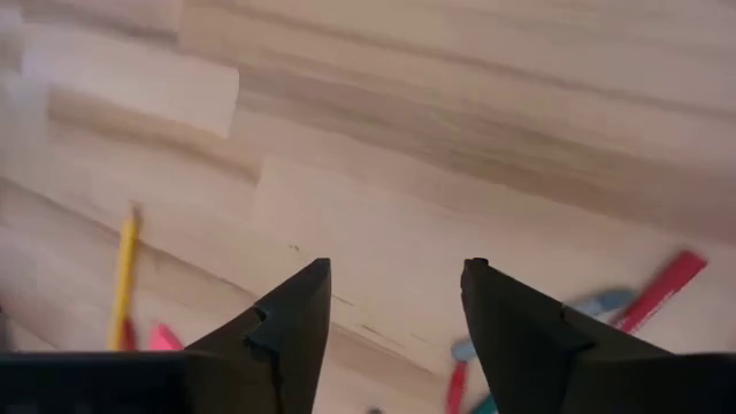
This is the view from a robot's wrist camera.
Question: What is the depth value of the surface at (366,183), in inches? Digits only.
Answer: 8.0

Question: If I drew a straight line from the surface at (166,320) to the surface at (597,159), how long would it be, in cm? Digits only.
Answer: 29.5

